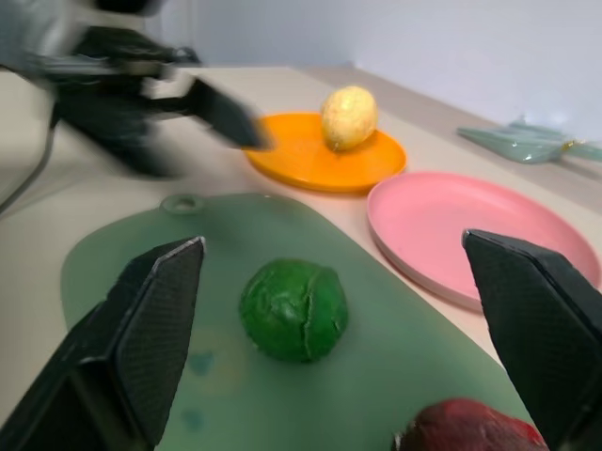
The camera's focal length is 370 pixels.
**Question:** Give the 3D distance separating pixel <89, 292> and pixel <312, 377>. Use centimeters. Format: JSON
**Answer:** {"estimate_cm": 15.3}

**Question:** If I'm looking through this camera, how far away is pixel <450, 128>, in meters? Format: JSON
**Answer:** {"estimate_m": 0.603}

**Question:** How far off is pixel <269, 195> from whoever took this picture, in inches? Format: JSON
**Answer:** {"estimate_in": 14.2}

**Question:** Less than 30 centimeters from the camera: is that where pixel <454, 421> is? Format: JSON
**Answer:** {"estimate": true}

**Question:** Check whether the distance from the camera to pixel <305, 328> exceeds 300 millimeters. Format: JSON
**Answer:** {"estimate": false}

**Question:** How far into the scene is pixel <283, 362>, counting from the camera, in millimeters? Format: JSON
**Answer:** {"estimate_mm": 214}

